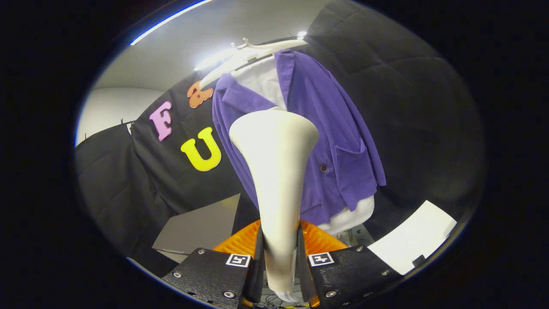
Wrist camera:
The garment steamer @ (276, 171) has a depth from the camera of 0.120 m.
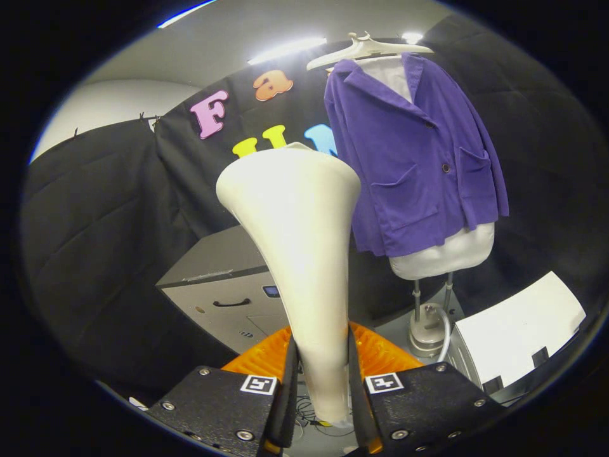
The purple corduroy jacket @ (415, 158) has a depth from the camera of 0.393 m.
